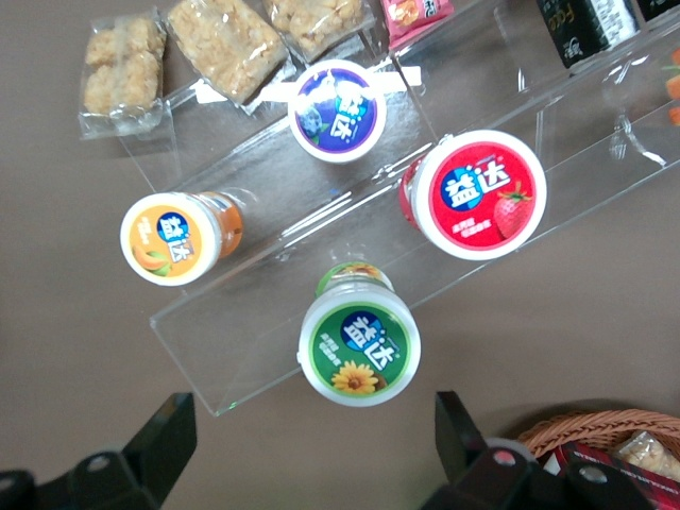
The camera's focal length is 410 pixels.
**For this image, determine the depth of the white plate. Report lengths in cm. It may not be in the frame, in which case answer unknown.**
unknown

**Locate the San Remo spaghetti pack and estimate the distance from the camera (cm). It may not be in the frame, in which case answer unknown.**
unknown

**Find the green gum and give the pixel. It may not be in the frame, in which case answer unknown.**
(359, 341)

